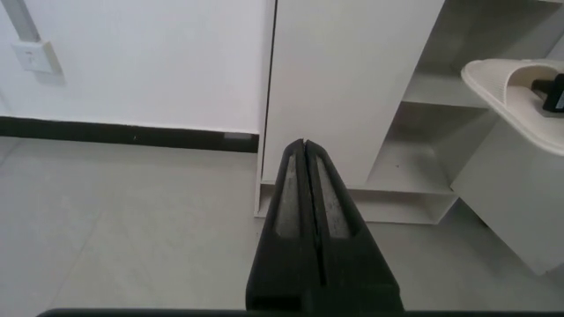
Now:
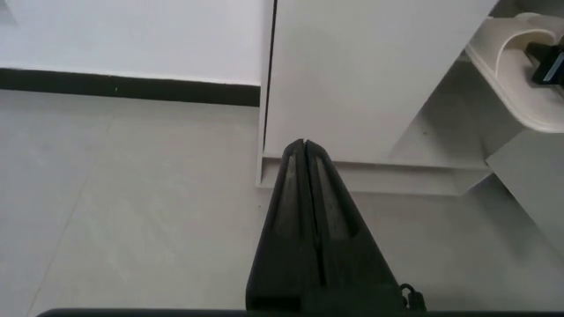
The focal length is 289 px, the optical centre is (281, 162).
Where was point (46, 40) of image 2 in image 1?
[85, 97]
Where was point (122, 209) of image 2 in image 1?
[134, 235]
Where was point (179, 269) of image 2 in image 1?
[184, 287]
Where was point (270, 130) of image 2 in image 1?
[267, 158]
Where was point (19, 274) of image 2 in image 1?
[37, 291]
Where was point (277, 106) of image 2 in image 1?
[273, 136]
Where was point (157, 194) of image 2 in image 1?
[166, 222]
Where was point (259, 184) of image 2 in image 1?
[257, 213]
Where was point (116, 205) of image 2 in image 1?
[129, 232]
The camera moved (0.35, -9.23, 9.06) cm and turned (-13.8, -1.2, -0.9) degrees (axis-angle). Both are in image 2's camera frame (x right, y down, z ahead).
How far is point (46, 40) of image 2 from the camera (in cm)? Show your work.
In image 1: (85, 97)
Lens distortion: small
With the camera's turn undone = (85, 97) rotated by (13.8, 1.2, 0.9) degrees = (78, 16)
Disparity in x = 78 - 46 = 32 px
Pixels from centre = 78 - 281 = -203 px
Depth = (focal length * move right - pixels from centre * move ahead) / disparity = (289 * 0.35 - (-203) * 9.06) / 32 = (101.15 - (-1839.18)) / 32 = 1940.33 / 32 = 60.6 cm
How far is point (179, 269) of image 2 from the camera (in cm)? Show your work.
In image 1: (184, 287)
Lens distortion: small
With the camera's turn undone = (184, 287) rotated by (13.8, 1.2, 0.9) degrees = (196, 209)
Disparity in y = 209 - 269 = -60 px
Pixels from centre = 209 - 162 = 47 px
Depth = (focal length * move down - pixels from centre * move ahead) / disparity = (289 * (-9.23) - 47 * 9.06) / (-60) = (-2667.47 - 425.82) / (-60) = -3093.29 / (-60) = 51.6 cm
